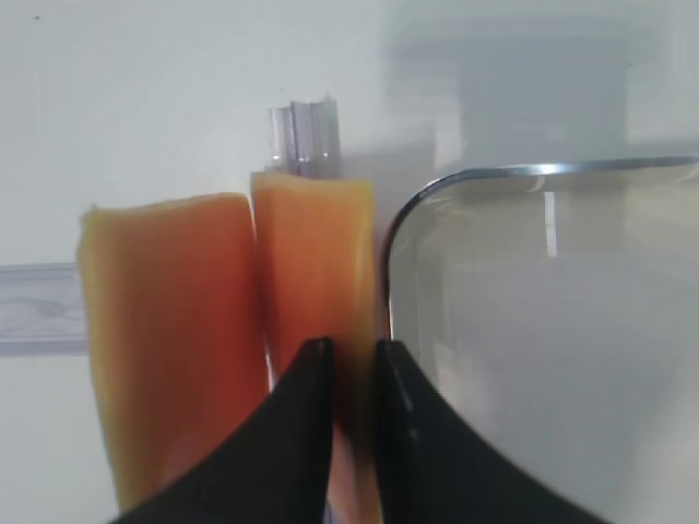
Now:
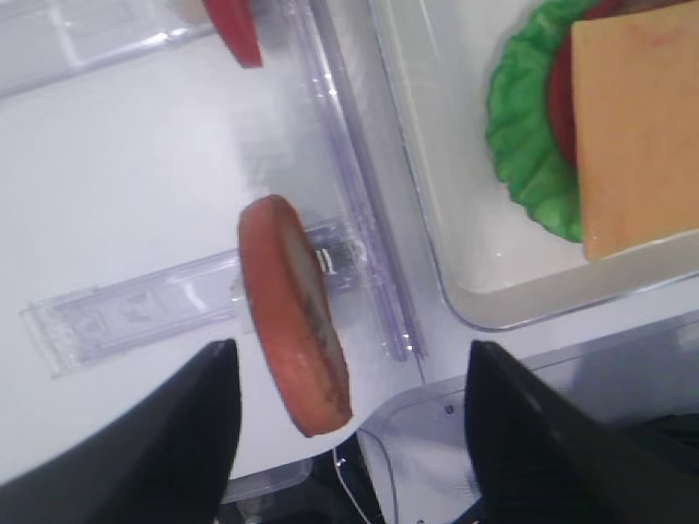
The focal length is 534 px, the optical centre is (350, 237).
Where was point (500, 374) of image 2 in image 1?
on the gripper
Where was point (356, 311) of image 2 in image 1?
out of view
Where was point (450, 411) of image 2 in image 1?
out of view
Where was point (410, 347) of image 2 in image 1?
out of view
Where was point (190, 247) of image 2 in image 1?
out of view
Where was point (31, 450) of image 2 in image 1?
out of view
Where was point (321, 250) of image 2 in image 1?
out of view
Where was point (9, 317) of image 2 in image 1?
out of view
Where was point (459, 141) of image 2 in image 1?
out of view
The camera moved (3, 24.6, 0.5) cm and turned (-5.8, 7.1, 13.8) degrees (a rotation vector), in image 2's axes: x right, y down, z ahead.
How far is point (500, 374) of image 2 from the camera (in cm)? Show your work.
In image 1: it moves with the camera, so can't triangulate
Depth by eye: about 9.8 cm
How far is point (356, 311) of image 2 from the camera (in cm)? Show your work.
In image 1: out of view, so can't triangulate
Depth by eye: about 27.9 cm
